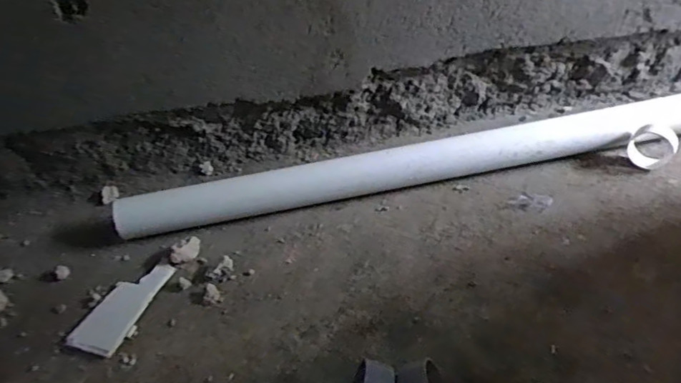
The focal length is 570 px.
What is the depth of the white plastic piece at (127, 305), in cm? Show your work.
Endpoints: (167, 264), (85, 351)
Actual size ≈ 22.6 cm
Apparent size = sqrt((167 - 85)^2 + (351 - 264)^2) = 120 px
Depth = focal length * actual size / apparent size = 570 * 22.6 / 120 = 107.3 cm
